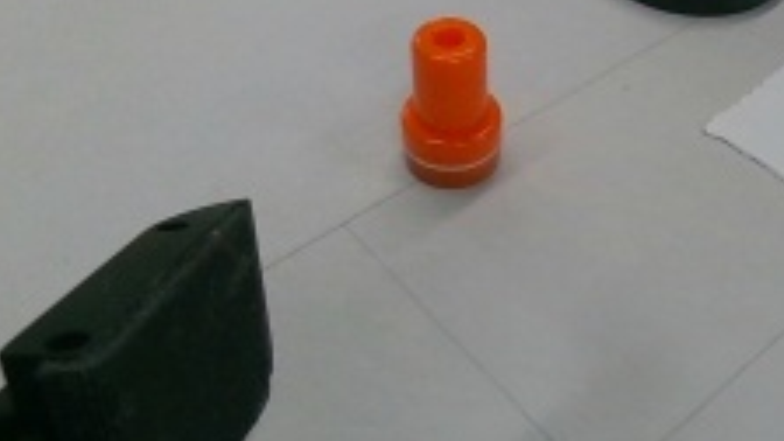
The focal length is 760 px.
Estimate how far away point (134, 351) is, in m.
0.072
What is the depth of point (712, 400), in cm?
16.7
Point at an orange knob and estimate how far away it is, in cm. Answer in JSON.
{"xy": [453, 113], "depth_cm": 18.4}
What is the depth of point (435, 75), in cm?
17.6
